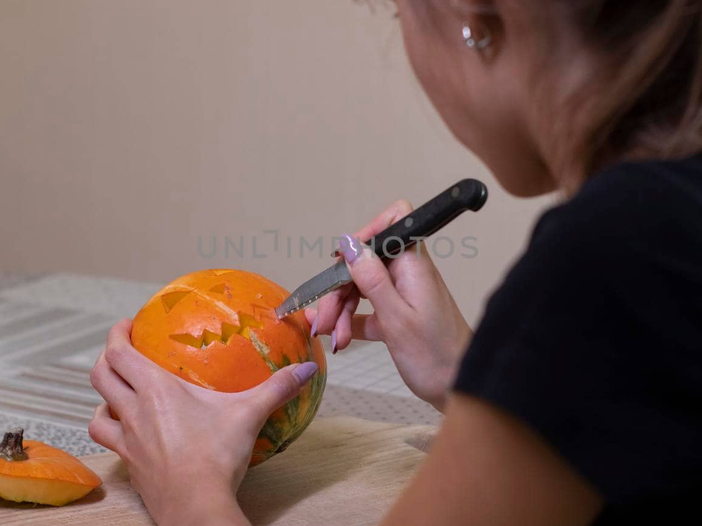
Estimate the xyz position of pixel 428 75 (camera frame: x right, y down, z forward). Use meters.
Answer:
(0.06, -0.14, 0.73)

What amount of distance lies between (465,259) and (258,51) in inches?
29.8

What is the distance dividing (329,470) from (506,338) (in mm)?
530

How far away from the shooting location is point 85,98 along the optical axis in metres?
2.85

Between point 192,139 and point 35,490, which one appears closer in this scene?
point 35,490

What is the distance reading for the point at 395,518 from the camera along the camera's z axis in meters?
0.57

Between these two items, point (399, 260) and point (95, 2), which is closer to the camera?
point (399, 260)

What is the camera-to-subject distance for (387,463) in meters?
1.03

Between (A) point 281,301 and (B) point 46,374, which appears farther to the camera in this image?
(B) point 46,374

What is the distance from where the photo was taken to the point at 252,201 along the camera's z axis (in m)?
2.62

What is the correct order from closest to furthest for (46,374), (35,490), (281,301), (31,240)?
(35,490)
(281,301)
(46,374)
(31,240)

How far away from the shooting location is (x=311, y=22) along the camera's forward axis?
242 cm

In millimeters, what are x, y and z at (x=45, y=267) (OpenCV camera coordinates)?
(-946, 14, 3029)

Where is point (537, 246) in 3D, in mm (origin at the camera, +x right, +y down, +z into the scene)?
(99, -9, 523)

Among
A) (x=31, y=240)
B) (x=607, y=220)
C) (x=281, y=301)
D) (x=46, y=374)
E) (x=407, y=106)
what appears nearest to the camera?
(x=607, y=220)

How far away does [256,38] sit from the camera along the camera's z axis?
8.27ft

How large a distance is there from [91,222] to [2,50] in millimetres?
615

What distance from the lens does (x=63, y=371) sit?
1.36 metres

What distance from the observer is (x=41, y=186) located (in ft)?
9.77

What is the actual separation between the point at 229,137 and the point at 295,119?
0.70 feet

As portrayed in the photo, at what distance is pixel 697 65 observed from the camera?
0.57 metres

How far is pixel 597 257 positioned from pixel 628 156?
129mm

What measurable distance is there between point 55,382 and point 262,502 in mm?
504
